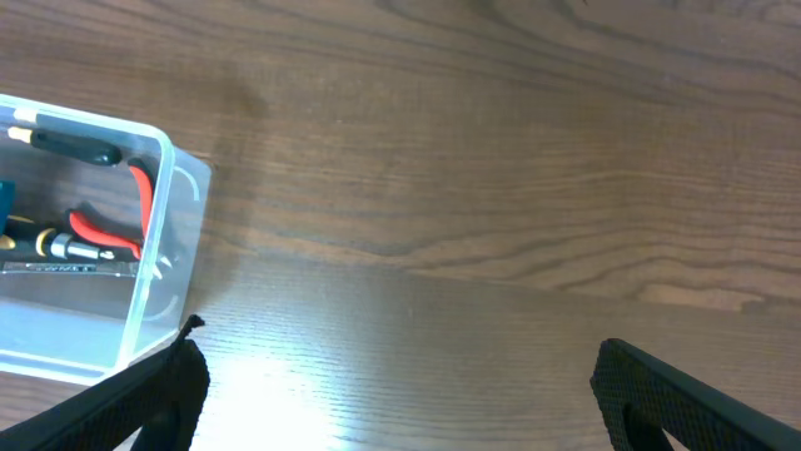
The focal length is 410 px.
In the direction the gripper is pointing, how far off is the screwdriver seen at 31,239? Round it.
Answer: 24 cm
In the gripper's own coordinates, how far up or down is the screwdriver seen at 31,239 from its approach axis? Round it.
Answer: Down: 9 cm
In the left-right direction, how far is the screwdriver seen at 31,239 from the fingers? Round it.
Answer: Left: 32 cm
